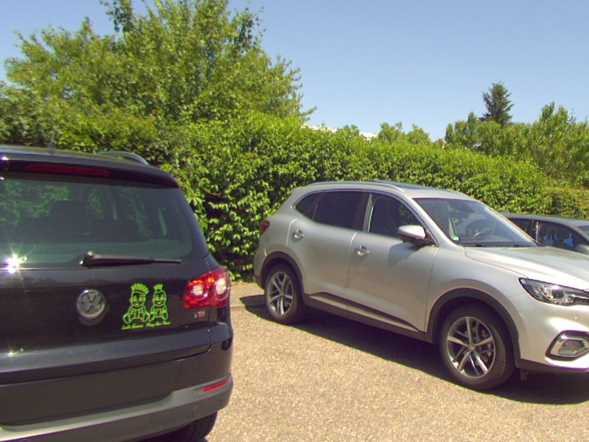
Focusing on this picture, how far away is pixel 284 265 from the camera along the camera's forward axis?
22.9 feet

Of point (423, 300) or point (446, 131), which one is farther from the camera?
point (446, 131)

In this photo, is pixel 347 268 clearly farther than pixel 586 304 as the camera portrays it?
Yes

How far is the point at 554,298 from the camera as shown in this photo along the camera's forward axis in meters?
4.37

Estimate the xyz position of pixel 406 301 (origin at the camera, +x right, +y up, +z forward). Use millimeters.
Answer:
(1048, -722, 5421)

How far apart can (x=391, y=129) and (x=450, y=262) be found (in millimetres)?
42092

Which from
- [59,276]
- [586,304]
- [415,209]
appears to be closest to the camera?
[59,276]

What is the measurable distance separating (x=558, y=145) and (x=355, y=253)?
13.1 metres

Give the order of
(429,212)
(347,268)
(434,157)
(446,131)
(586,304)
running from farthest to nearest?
(446,131), (434,157), (429,212), (347,268), (586,304)

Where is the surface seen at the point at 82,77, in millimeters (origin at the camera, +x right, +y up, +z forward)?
(-3439, 2268, 10156)

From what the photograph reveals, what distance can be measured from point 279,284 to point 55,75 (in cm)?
625

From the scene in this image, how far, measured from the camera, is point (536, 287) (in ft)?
14.7

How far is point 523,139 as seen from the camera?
17.2m

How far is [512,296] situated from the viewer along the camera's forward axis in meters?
4.50

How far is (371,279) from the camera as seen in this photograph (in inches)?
228

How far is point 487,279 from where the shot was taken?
4714mm

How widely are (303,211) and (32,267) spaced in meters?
4.57

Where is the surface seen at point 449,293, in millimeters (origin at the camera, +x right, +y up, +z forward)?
(1343, -608, 5010)

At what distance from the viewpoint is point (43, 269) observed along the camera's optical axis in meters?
2.49

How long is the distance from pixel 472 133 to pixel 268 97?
33.5 feet

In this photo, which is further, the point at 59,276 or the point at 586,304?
the point at 586,304

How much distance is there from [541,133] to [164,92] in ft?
43.2

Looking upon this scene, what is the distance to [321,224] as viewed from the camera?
6.52 m
